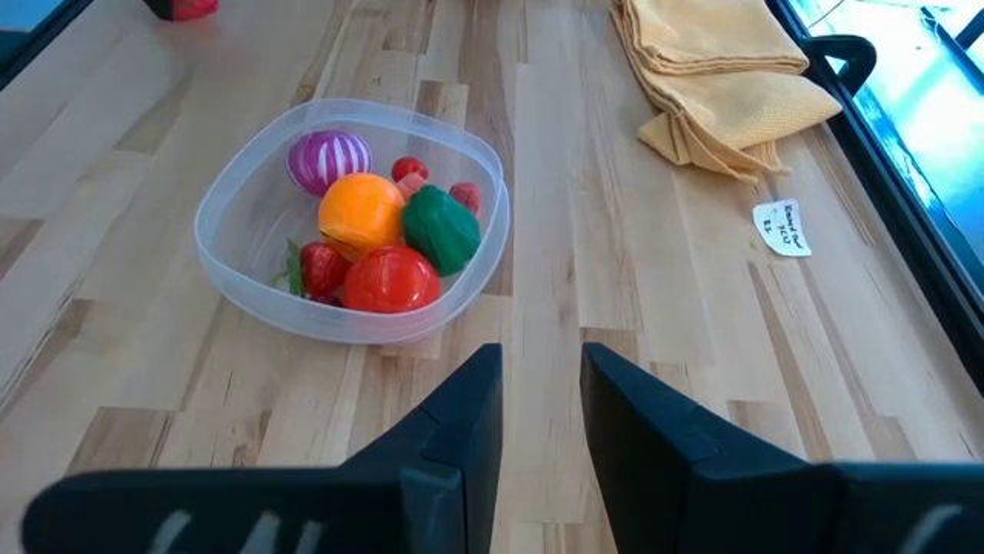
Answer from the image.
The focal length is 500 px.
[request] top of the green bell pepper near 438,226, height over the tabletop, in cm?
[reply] 5.3 cm.
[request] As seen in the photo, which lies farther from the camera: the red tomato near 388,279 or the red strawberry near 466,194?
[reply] The red strawberry.
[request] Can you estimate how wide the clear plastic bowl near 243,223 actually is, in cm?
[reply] 20.0 cm.
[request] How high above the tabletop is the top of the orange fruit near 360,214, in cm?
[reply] 5.3 cm.
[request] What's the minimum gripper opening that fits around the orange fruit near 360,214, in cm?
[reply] 5.1 cm.
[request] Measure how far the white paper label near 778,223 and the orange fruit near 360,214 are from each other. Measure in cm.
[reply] 32.9 cm.
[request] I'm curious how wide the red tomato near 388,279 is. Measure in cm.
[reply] 5.3 cm.
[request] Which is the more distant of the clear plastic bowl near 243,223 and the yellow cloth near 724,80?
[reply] The yellow cloth.
